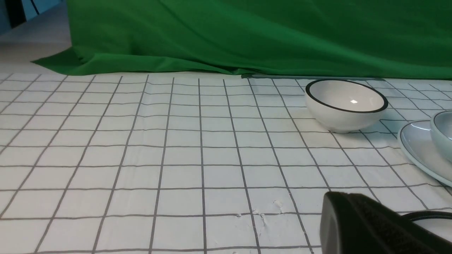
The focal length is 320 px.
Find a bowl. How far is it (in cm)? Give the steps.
Location: (341, 114)
Edges: (307, 106), (387, 106)
Size in pixels = 387 − 307 = 80 px
Physical size ≈ 10.6 cm
Depth = focal length × physical size ÷ size in pixels = 320 × 10.6 ÷ 80 = 42.4 cm
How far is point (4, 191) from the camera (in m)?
0.331
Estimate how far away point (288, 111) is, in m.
0.519
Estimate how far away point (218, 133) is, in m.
0.452
